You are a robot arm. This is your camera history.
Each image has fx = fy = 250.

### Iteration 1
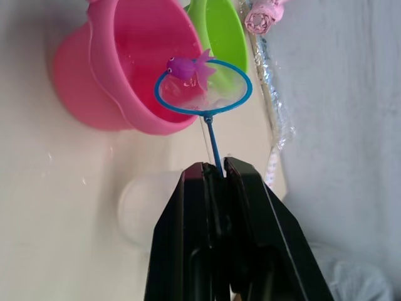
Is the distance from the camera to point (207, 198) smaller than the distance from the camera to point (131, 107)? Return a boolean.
True
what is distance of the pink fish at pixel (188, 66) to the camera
Approximately 18.7 centimeters.

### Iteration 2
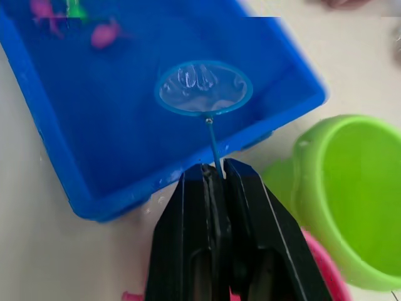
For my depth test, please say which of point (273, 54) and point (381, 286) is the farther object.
I'd go with point (273, 54).
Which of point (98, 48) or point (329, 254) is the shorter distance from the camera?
Should be point (329, 254).
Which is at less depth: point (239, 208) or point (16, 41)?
The closer one is point (239, 208).
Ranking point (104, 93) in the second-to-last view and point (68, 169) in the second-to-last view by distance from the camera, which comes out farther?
Point (68, 169) in the second-to-last view is the farther one.

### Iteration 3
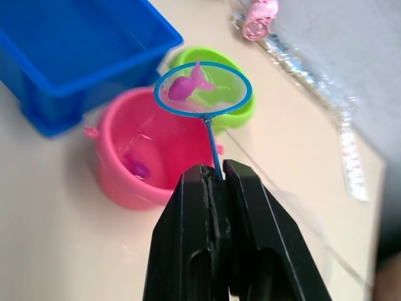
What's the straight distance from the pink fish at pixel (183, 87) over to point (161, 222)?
approx 15.2 centimeters
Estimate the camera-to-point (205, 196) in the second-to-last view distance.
Around 6.7 centimeters.
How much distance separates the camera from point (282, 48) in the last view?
About 61.3 centimeters from the camera.
